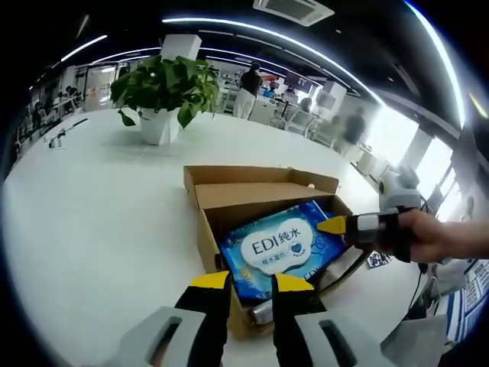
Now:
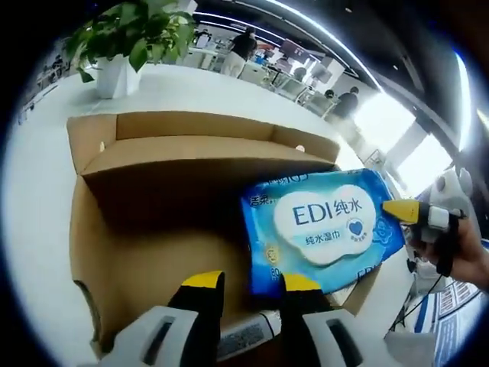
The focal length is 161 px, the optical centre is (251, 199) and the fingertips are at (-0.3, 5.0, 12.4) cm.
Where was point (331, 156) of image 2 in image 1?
[331, 188]
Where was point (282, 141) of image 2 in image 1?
[298, 181]
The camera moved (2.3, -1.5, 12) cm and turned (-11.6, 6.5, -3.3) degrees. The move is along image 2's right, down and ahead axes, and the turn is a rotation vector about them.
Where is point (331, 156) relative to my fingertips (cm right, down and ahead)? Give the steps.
Match in image 1: (331, 188)
Lens distortion: too large to triangulate
Depth by eye ≈ 23.0 cm
Right of the camera ≈ 12.7 cm
Down from the camera ≈ -6.9 cm
From the fingertips = (right, down, depth) − fingertips = (12.7, -6.9, 23.0) − (-0.3, 5.0, 12.4) = (13.0, -11.9, 10.6) cm
Between the fingers? no
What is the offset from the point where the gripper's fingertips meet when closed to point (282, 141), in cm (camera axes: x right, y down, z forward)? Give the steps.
Match in image 1: (298, 181)
Lens distortion: small
Corrected for the turn = (298, 181) rotated by (11.6, -6.5, 3.3) degrees = (282, 150)
Parallax in y = 150 − 141 = 9 px, too small to triangulate
Depth by eye ≈ 30.1 cm
Right of the camera ≈ 6.0 cm
Down from the camera ≈ -11.5 cm
From the fingertips = (right, down, depth) − fingertips = (6.0, -11.5, 30.1) − (-0.3, 5.0, 12.4) = (6.3, -16.5, 17.7) cm
Between the fingers? no
